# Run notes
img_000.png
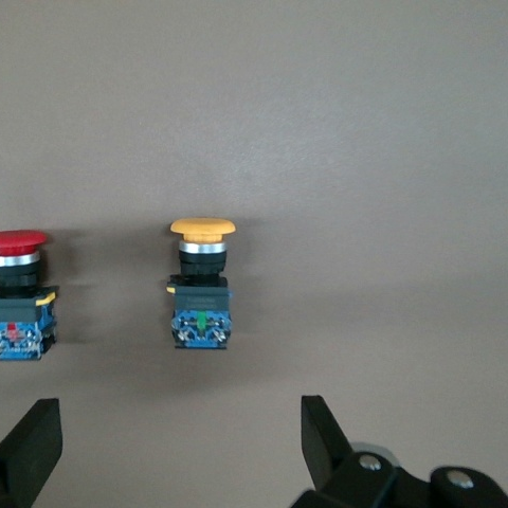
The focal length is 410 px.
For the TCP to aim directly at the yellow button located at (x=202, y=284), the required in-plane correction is 9 mm to the right and 31 mm up.
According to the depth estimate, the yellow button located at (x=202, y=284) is 255 mm from the camera.
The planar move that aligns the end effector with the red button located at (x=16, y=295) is 107 mm to the left and 24 mm up.
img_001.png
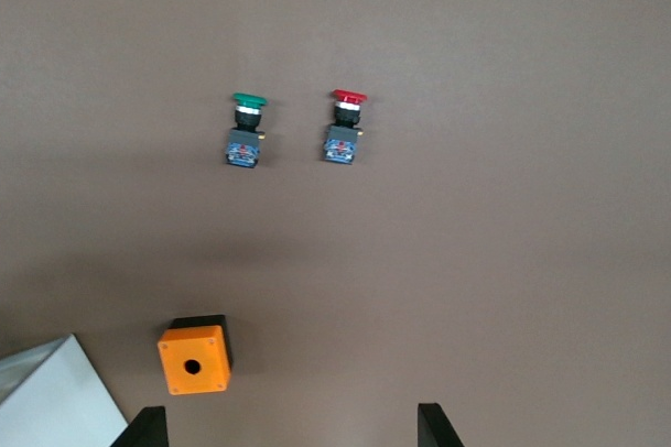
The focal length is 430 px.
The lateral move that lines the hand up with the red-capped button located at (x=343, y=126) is 39 mm to the right.
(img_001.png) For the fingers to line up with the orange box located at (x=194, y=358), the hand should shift 142 mm to the left.
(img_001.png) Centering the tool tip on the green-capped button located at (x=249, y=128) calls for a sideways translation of 67 mm to the left.
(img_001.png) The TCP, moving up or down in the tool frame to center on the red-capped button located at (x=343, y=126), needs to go 170 mm up.
